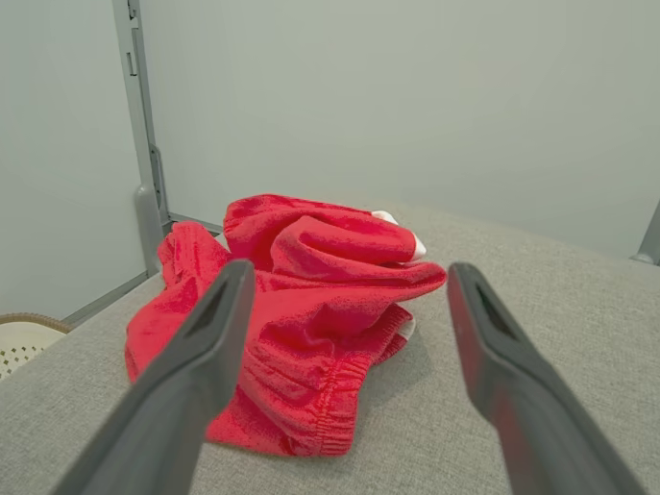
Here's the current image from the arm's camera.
1. Which has the lower depth value, point (59, 324) or point (194, 43)?
Point (59, 324).
2. For this image, determine the depth of point (61, 111). (in meters)
0.658 meters.
3. Would you say point (222, 327) or point (640, 157) is farther from the camera?
Point (640, 157).
4. Next: point (619, 235) or point (473, 478), which is closer to the camera?
Point (473, 478).
